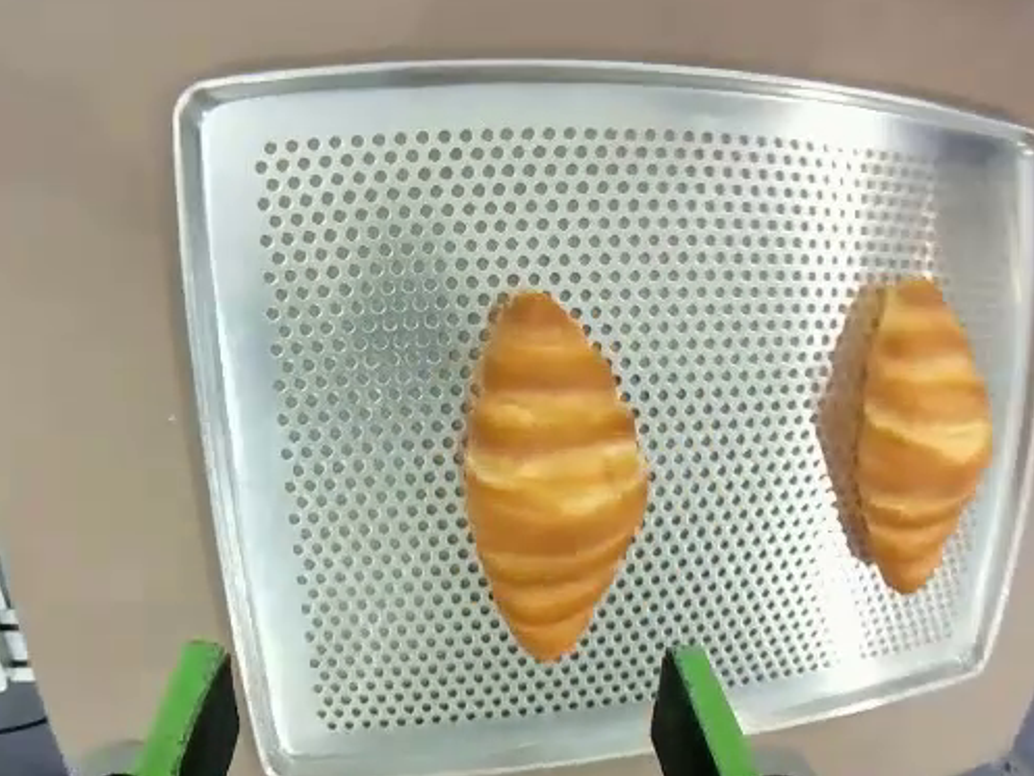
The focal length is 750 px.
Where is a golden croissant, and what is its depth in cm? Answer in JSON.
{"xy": [556, 467], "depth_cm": 25.7}
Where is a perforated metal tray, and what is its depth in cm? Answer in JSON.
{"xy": [708, 215], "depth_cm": 27.9}
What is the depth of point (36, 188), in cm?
25.8
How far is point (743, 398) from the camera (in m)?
0.302
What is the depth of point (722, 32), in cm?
25.8
